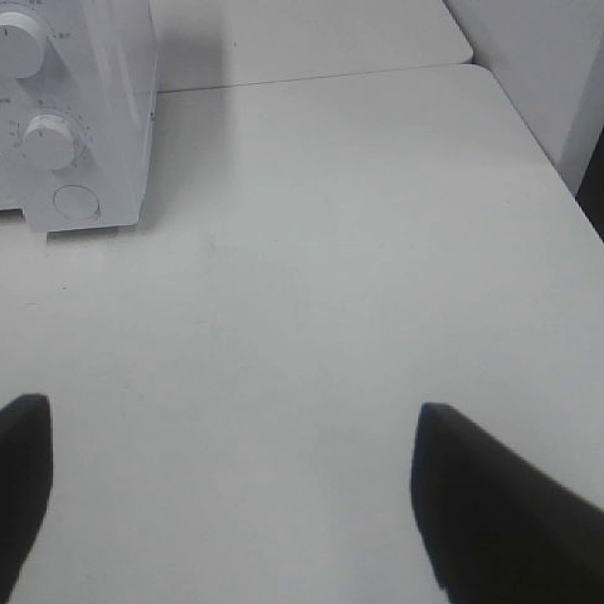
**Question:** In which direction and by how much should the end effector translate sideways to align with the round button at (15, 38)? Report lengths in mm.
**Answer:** It comes to 130 mm left.

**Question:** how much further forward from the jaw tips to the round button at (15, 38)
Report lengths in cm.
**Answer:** I'd say 31.7 cm.

